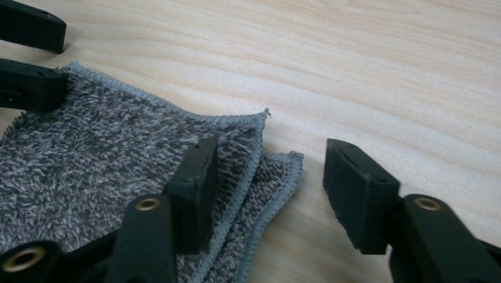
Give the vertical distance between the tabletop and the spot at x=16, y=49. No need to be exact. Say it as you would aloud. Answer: zero centimetres
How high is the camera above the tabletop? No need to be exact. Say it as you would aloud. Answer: eleven centimetres
